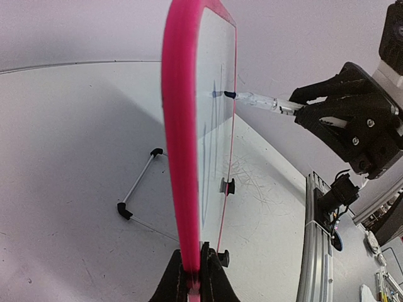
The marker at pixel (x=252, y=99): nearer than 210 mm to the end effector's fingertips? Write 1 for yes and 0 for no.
1
